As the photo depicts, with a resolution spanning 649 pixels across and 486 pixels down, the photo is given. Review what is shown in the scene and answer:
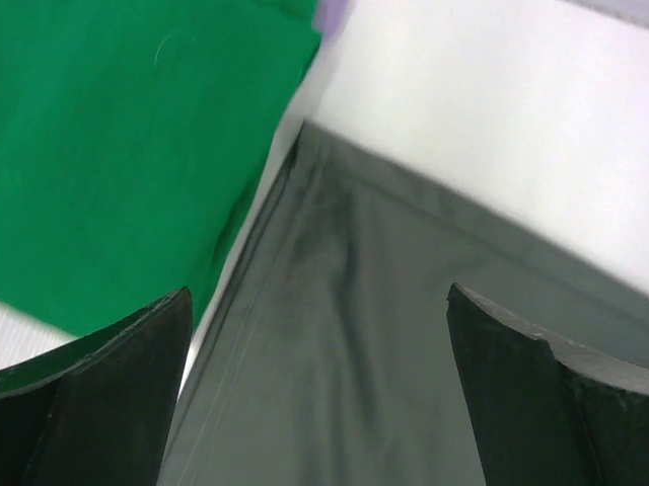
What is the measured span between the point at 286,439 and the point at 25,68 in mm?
236

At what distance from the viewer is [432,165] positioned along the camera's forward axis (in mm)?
265

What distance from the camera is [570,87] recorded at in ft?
0.894

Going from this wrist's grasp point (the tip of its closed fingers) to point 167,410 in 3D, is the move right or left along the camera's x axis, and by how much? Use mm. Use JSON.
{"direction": "left", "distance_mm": 43}

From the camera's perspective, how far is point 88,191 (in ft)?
0.685

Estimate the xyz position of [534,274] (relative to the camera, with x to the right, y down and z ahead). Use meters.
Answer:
(0.126, 0.019, 0.262)

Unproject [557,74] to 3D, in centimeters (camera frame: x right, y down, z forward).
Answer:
(14.6, -10.6, 27.3)

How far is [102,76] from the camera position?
0.701ft

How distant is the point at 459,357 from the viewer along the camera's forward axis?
13.6cm

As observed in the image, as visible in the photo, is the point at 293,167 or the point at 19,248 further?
the point at 293,167

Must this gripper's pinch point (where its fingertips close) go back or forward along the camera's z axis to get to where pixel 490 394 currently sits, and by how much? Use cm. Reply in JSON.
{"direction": "back", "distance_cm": 3.9}

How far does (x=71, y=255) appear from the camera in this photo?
0.207 meters

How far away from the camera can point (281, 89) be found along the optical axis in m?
0.219

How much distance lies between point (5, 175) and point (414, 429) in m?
0.252

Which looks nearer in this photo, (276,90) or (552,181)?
(276,90)

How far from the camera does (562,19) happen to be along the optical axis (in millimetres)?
275

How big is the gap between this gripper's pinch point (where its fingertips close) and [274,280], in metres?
0.110

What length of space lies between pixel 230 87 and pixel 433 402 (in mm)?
206

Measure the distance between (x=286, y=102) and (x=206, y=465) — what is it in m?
0.204

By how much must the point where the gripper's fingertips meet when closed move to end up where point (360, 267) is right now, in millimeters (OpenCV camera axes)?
(22, -4, 109)

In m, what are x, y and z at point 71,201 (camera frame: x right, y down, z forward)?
(-0.120, -0.020, 0.208)

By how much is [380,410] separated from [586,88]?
0.773 feet

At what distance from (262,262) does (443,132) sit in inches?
5.32

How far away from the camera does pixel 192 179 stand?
0.696 ft
